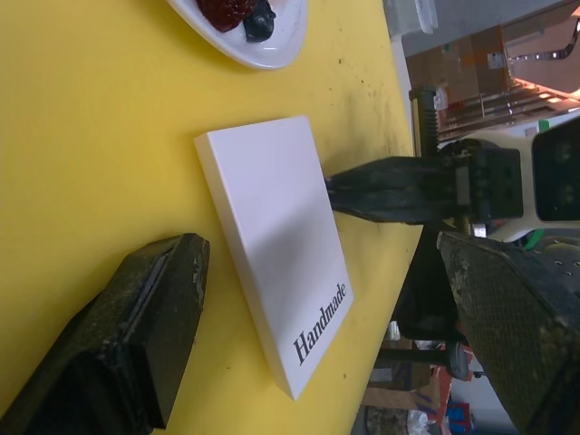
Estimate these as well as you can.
**Question:** How much distance separates the camera from pixel column 283, row 91?
**Answer:** 14.9 cm

**Question:** I'd like the distance from the camera to pixel column 13, row 196.
**Answer:** 5.9 cm

**Question:** In three-dimensional space, how far apart are pixel column 485, row 133 and pixel column 13, row 196?
**Answer:** 20.2 cm

**Question:** Please report the distance between the lens and pixel column 68, row 304.
**Answer:** 6.5 cm

**Question:** What is the depth value of pixel column 485, row 133?
**Answer:** 18.8 cm

